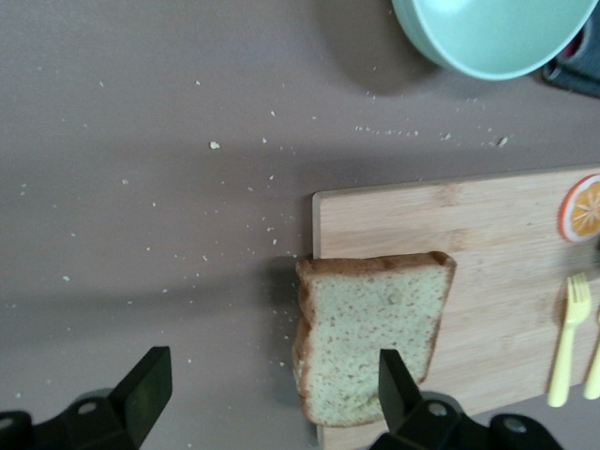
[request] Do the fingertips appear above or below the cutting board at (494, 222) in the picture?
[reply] Below
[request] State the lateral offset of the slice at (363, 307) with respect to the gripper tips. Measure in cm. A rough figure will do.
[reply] Right 5 cm
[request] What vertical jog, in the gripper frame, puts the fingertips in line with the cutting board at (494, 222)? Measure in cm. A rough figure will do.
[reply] Up 5 cm
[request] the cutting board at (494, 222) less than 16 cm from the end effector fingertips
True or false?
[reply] False
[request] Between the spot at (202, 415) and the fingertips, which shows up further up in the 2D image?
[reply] The fingertips
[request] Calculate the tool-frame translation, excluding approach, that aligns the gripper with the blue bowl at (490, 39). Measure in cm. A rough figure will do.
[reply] Right 12 cm and up 16 cm
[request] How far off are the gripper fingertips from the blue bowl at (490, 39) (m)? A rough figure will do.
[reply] 0.22 m
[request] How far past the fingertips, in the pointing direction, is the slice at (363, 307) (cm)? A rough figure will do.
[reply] 8 cm
